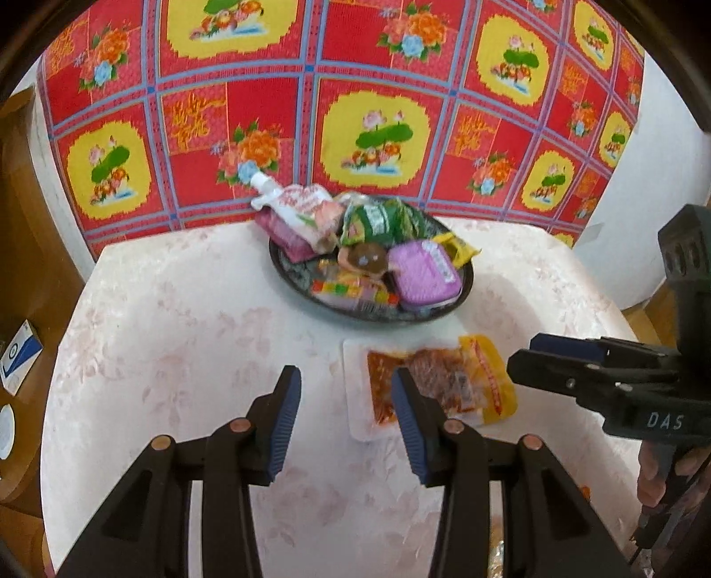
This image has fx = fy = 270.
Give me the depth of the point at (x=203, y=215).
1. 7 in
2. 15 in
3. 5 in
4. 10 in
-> 4.
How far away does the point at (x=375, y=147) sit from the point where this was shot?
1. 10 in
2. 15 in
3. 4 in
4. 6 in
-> 1.
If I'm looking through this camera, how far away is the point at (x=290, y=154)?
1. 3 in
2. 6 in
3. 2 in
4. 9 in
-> 4.
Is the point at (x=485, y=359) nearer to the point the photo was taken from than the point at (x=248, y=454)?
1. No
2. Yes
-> 1.
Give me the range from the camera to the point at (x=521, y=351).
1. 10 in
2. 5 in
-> 2.
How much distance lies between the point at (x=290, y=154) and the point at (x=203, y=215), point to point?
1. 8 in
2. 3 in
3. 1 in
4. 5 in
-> 4.
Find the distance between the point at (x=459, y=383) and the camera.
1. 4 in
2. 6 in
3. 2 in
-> 2.
